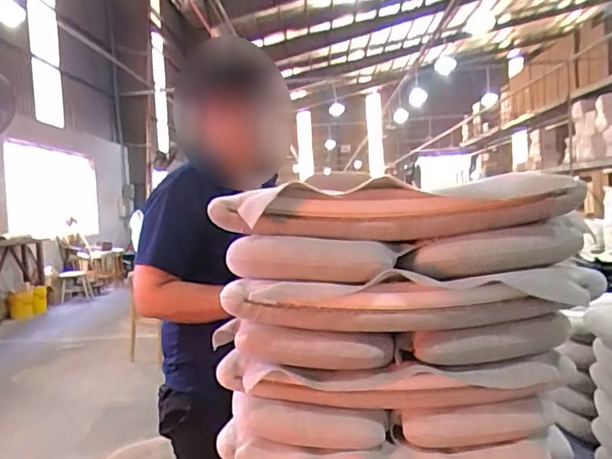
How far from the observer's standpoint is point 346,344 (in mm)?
636

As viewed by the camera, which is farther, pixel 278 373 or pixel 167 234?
pixel 167 234

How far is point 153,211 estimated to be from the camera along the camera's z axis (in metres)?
1.297

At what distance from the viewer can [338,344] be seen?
2.072ft

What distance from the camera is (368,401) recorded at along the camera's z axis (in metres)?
0.677

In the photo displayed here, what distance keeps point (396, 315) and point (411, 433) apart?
0.175 m

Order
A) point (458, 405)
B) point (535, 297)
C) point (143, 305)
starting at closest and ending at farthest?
point (535, 297) < point (458, 405) < point (143, 305)

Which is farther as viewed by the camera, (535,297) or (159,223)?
(159,223)

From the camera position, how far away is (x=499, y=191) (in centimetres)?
62.9

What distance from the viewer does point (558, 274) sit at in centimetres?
60.9

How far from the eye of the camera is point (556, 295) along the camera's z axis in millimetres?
598

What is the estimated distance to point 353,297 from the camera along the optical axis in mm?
607

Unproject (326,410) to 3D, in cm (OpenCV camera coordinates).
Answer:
(2.6, 23.1, 68.6)

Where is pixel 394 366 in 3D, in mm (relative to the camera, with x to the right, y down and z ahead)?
(112, 174, 687)

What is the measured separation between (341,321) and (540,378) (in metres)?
0.239

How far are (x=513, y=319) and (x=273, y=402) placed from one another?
31.2 cm

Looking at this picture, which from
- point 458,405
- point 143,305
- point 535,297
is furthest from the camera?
point 143,305

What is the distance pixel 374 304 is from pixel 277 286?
4.43 inches

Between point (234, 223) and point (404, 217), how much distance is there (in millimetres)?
204

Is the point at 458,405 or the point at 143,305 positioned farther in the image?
the point at 143,305

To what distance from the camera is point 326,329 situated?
633mm

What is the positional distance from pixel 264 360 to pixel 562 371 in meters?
0.352

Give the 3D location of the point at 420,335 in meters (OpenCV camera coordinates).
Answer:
(0.137, 0.127, 0.648)
